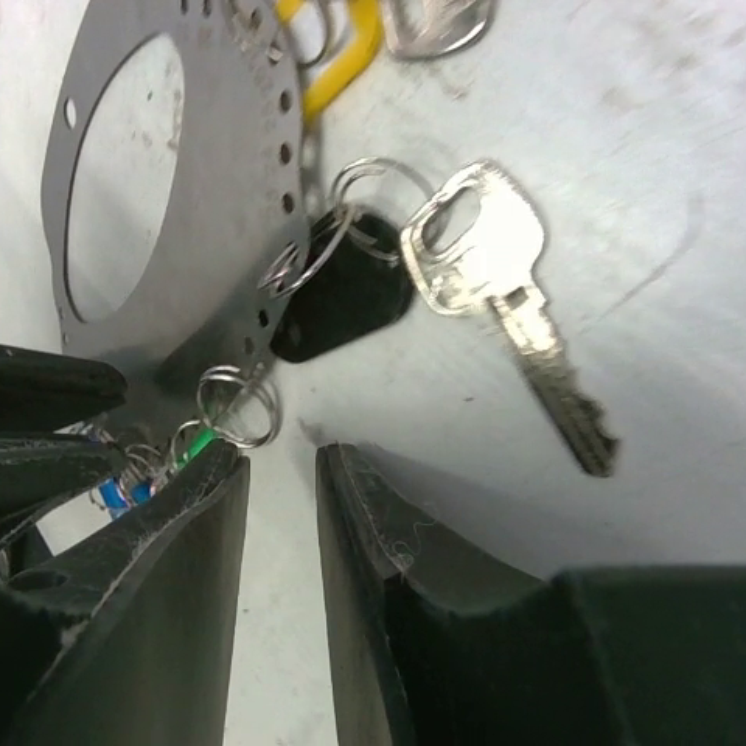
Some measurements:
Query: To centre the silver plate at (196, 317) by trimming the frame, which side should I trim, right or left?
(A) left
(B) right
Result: B
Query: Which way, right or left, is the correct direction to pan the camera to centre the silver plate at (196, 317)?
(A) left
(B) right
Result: A
